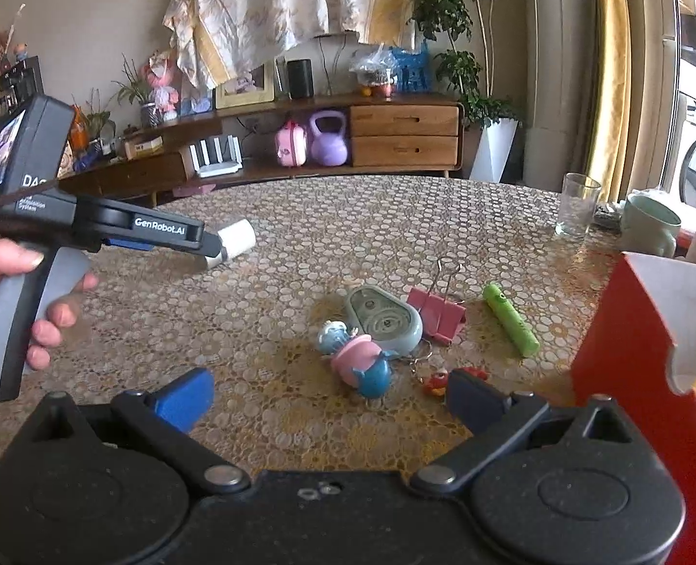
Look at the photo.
In terms of distance to the camera, which is greater: the spot at <555, 332> or the spot at <458, 230>? -> the spot at <458, 230>
How much distance lies between the spot at <477, 137> and the spot at <221, 225>, point to point? -> 1.404 m
Which is farther away in this picture, the spot at <221, 225> or the spot at <553, 127>? -> the spot at <553, 127>
closer one? the spot at <477, 137> / the spot at <127, 331> -> the spot at <127, 331>
